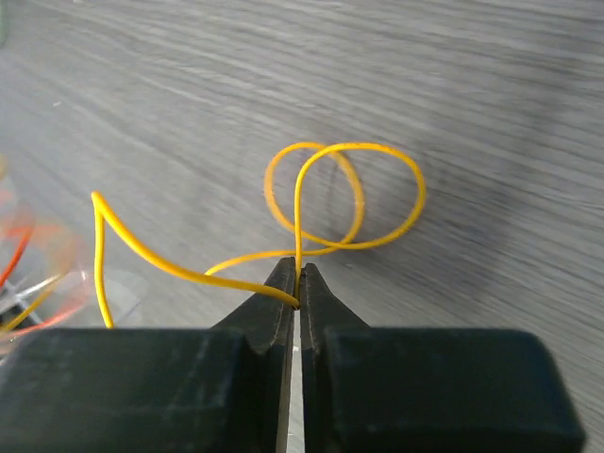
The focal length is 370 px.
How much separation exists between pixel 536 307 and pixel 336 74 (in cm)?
10.4

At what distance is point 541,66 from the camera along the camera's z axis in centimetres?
10.2

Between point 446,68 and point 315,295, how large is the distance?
0.081 m

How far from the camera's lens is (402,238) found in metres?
0.134

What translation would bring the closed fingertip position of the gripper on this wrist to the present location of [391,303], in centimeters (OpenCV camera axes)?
(3.6, 1.1, -0.9)

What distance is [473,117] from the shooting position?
0.114m

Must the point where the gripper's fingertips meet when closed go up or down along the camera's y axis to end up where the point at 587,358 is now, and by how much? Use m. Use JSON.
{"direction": "down", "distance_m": 0.021}

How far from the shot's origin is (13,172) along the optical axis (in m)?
0.322

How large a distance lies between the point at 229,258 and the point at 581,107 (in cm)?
15.0

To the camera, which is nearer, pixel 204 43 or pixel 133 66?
pixel 204 43

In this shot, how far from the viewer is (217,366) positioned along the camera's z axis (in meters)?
0.040

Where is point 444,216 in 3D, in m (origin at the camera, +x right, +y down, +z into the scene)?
(0.047, -0.003, 0.124)

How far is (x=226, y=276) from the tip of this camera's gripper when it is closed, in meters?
0.055

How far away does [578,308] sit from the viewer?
10.7cm

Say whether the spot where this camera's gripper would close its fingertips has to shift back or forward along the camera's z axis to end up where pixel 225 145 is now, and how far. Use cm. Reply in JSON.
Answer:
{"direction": "forward", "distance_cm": 2.5}

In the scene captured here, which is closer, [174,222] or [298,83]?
[298,83]

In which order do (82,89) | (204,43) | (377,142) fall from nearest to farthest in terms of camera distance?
(377,142)
(204,43)
(82,89)

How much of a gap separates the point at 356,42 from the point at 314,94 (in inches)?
0.94

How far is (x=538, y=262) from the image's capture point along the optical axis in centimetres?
11.1

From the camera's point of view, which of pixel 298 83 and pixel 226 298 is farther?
pixel 226 298

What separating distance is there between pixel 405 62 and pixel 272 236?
0.291 ft

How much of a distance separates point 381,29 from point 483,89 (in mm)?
40

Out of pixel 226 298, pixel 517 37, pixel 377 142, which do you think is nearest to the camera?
pixel 517 37

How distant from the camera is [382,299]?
0.142m

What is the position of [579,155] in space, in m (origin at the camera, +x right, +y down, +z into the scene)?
(0.076, -0.019, 0.100)

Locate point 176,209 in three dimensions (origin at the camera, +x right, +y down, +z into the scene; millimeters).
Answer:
(-70, -9, 203)

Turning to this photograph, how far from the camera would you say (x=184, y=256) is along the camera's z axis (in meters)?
0.206
